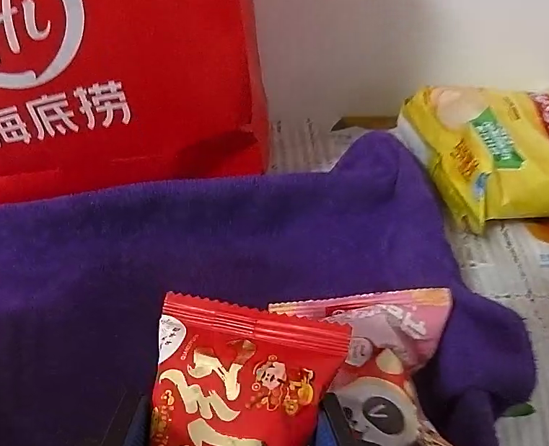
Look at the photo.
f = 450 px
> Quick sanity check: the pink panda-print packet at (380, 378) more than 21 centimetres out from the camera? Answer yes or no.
no
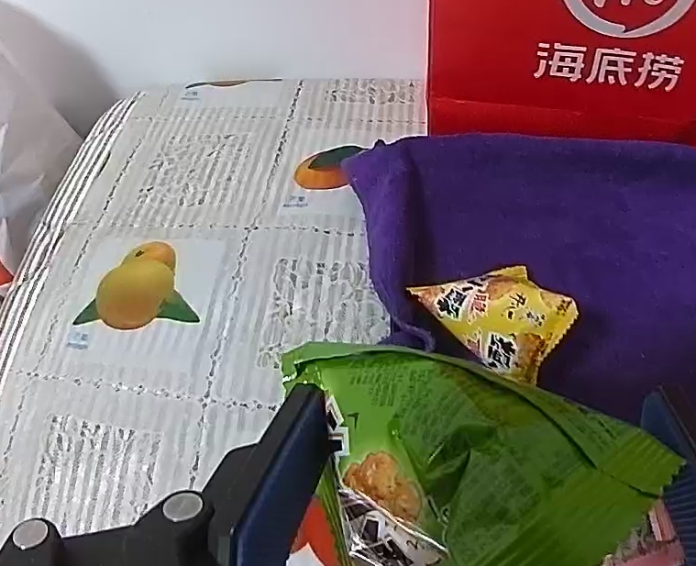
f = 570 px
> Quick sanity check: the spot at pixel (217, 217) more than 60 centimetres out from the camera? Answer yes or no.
no
